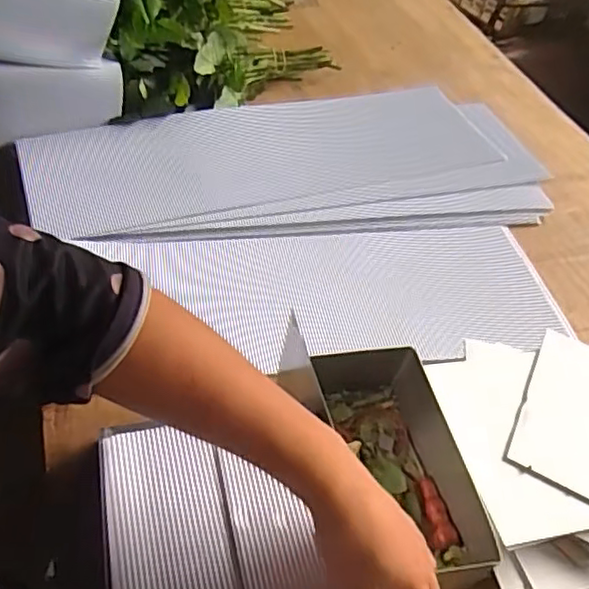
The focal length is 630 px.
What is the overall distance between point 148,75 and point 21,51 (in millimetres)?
181

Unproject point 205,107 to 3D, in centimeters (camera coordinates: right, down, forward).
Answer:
(-13.9, -29.2, 96.6)

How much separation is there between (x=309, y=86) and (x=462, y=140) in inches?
12.03

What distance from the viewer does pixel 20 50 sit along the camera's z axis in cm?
80.7

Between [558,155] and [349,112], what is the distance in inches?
13.75

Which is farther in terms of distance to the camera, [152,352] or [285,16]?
[285,16]

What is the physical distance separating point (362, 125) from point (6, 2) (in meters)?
0.544

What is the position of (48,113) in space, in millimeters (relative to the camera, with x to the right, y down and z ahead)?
(-357, -263, 882)

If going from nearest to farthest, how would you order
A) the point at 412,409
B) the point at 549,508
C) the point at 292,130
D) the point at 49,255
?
the point at 49,255
the point at 549,508
the point at 412,409
the point at 292,130

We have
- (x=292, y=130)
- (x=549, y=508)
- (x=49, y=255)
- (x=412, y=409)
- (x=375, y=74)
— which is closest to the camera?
(x=49, y=255)

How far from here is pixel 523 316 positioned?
0.820m

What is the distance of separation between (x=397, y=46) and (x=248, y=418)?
105.1cm

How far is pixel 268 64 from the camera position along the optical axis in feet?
3.539

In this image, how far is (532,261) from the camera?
0.857 metres

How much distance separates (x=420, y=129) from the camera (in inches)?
40.09

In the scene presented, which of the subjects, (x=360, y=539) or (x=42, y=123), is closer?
(x=360, y=539)

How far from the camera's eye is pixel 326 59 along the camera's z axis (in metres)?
1.121

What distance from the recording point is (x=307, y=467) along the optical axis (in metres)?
0.346

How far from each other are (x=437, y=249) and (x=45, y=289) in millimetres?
650

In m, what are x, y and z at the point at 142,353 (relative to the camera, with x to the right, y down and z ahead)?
(-0.081, 0.031, 0.331)

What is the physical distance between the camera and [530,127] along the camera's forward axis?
43.77 inches

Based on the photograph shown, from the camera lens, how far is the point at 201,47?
918 mm

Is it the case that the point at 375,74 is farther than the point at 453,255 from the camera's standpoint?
Yes
